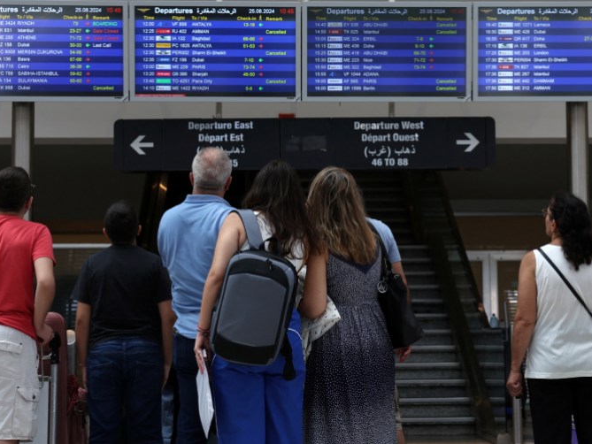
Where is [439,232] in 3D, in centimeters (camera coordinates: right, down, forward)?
(163, 12, 1067)

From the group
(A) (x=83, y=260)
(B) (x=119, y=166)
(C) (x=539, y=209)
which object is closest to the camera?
(B) (x=119, y=166)

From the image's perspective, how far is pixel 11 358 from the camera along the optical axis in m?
4.15

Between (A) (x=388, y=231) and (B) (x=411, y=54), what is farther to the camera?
(B) (x=411, y=54)

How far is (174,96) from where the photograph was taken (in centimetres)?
708

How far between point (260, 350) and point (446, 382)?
5.45 metres

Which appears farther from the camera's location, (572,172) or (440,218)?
(440,218)

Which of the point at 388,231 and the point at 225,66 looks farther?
the point at 225,66

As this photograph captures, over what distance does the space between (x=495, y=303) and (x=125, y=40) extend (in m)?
9.97

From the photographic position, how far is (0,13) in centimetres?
707

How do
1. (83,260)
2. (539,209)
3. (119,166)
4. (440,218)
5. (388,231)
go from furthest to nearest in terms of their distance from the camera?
1. (539,209)
2. (440,218)
3. (83,260)
4. (119,166)
5. (388,231)

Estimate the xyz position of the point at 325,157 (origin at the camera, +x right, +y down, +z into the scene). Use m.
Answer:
(0.22, -0.48, 7.09)

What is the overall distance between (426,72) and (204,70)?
66.7 inches

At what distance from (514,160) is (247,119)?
20.0 feet

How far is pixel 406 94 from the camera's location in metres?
7.18

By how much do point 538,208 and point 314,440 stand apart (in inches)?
499

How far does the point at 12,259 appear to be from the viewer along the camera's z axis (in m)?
4.26

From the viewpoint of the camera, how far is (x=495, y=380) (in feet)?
26.5

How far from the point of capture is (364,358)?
3938 millimetres

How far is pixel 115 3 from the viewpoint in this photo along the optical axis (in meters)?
7.08

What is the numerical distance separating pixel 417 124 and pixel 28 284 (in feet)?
11.9

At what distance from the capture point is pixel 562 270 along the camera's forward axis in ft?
14.4

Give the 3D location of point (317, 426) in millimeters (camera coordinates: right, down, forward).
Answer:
(89, 856, 3934)
